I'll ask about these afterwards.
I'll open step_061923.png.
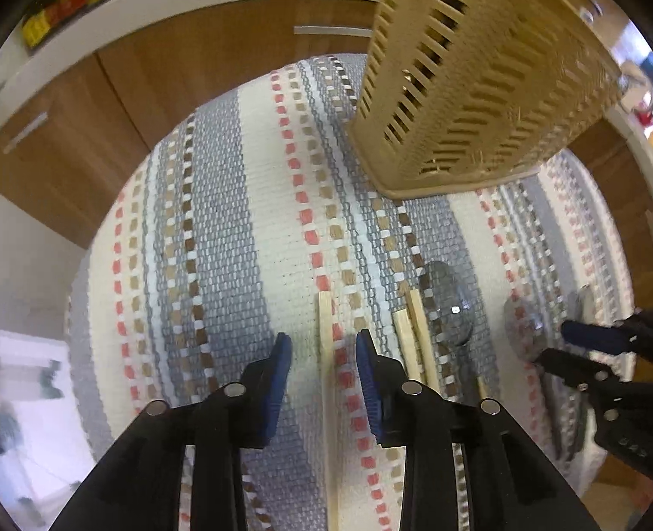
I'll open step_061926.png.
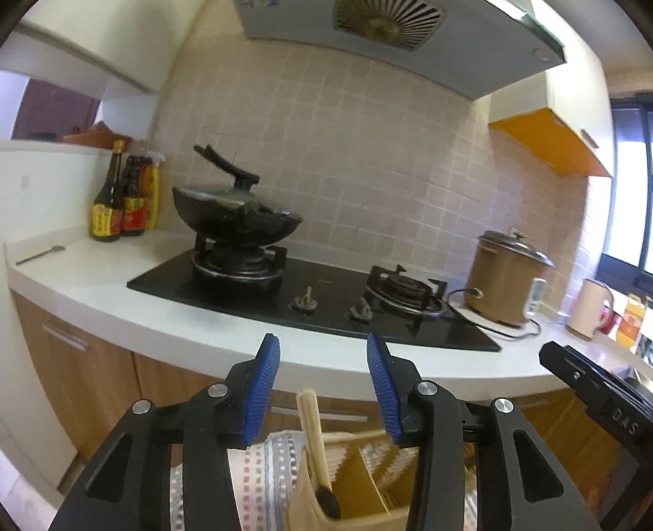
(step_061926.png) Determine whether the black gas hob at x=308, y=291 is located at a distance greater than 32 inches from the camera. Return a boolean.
false

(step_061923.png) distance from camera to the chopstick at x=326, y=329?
Approximately 5.2 inches.

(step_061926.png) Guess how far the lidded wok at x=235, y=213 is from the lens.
The camera is 16.9 inches from the lidded wok at x=235, y=213.

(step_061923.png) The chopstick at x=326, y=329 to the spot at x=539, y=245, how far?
Looks like 7.1 inches.

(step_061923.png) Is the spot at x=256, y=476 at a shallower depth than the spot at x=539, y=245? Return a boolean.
true

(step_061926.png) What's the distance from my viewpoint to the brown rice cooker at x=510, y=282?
24.2 inches or so.

